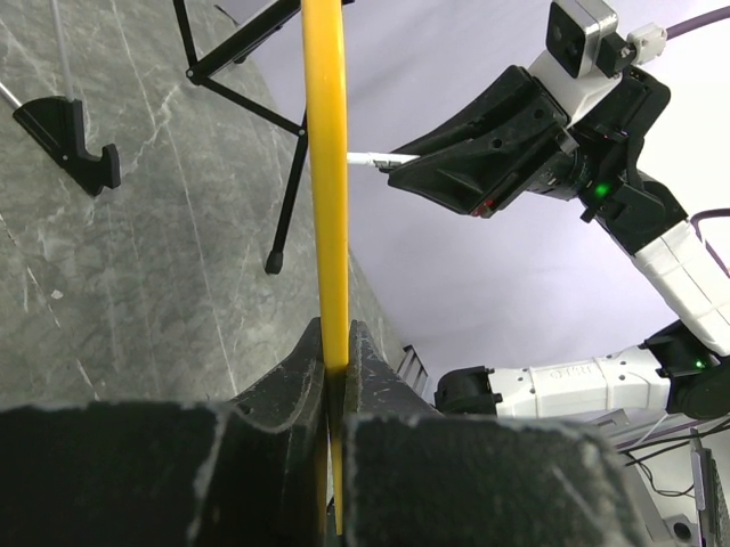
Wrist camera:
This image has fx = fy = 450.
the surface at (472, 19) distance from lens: 753 millimetres
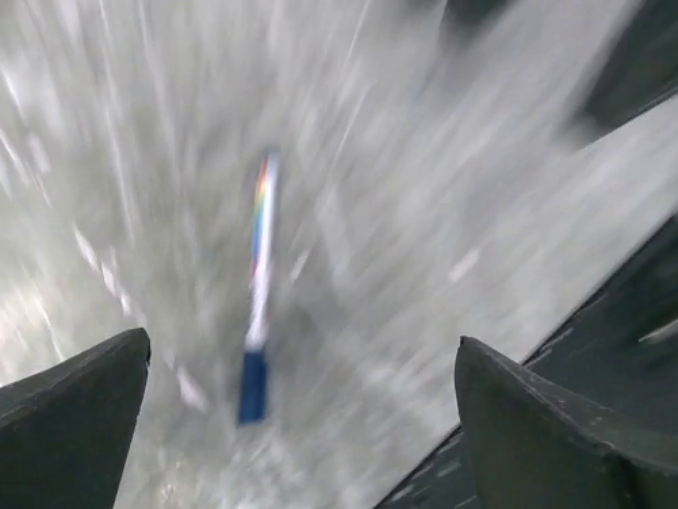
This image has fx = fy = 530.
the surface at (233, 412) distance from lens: 274 millimetres
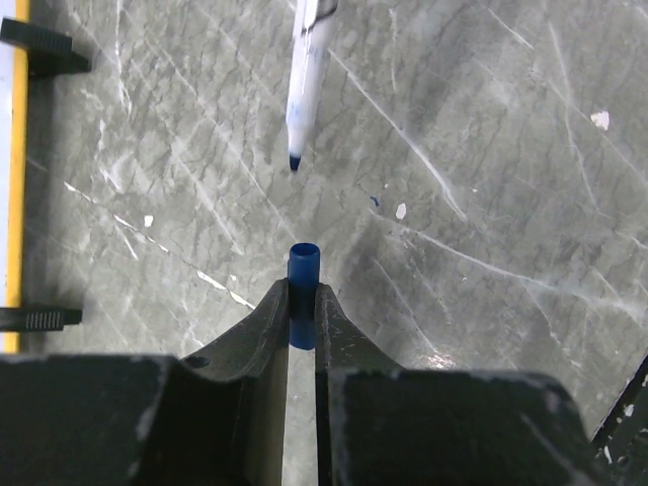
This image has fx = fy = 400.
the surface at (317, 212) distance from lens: 212 millimetres
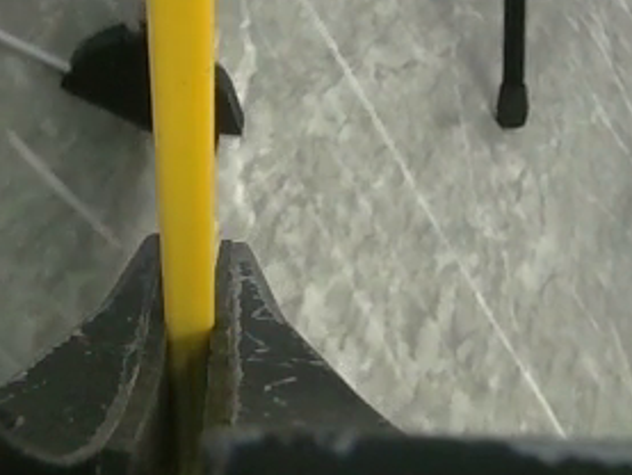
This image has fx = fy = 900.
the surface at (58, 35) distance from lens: 352 millimetres
